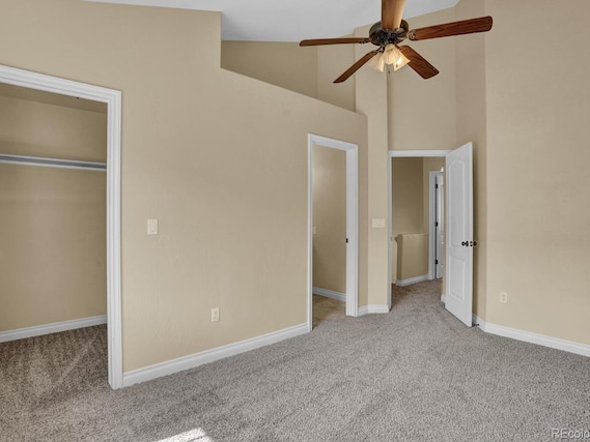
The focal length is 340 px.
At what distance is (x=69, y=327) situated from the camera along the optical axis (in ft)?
12.2

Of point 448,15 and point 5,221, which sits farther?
point 448,15

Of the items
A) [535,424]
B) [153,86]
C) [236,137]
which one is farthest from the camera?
[236,137]

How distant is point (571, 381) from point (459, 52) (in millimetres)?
3701

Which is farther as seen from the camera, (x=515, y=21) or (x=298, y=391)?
(x=515, y=21)

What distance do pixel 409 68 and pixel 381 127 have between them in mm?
934

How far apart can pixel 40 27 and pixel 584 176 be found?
14.6 ft

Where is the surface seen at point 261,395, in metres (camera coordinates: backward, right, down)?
(-2.34, -0.23, 1.21)

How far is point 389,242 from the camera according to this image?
4.50 m

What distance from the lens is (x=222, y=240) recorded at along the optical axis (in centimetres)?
300

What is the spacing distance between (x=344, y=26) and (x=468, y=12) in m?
1.41

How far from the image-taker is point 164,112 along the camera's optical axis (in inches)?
105

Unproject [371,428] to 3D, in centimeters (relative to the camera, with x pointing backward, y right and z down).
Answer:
(-200, 45, 121)

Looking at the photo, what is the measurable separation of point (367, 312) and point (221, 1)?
12.4 ft

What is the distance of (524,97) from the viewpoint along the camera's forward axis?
11.5 feet

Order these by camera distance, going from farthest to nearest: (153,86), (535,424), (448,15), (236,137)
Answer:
(448,15) > (236,137) > (153,86) > (535,424)

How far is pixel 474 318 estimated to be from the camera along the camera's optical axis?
156 inches

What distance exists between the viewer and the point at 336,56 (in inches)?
179

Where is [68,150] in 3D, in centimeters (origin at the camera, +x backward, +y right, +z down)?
(-372, -252, -78)

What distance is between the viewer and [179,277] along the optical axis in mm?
2736

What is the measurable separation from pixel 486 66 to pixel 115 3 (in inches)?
142

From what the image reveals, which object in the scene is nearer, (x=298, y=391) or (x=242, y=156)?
(x=298, y=391)

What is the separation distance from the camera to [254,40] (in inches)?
167
